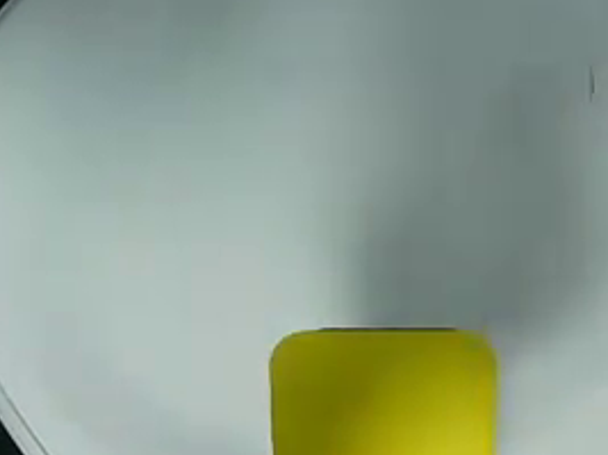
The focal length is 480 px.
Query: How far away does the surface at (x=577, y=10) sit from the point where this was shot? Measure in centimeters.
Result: approx. 18.9 centimeters
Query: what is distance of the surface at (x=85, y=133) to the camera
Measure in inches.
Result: approx. 9.2 inches
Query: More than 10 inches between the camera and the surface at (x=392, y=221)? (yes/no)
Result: no
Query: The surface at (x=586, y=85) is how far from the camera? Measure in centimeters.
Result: approx. 18.4 centimeters
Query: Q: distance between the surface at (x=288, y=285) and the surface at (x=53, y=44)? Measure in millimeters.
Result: approx. 209 millimeters
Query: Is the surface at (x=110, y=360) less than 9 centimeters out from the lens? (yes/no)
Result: no
